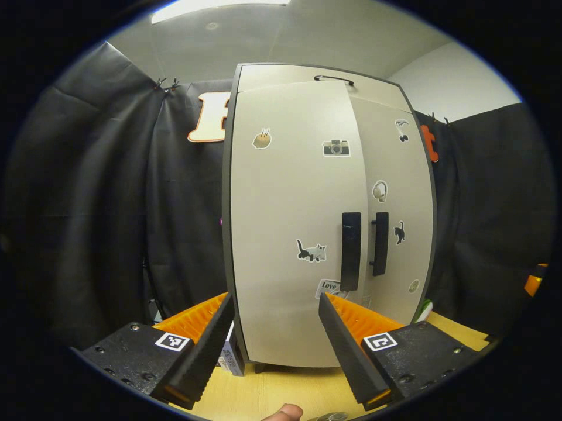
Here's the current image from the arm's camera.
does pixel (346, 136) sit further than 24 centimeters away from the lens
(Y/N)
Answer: Y
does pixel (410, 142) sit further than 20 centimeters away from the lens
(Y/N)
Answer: Y
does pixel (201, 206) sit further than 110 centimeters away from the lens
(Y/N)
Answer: N
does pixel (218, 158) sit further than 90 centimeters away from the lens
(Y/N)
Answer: N
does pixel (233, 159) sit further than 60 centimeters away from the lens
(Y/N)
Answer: N
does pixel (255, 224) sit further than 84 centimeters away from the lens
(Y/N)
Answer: N
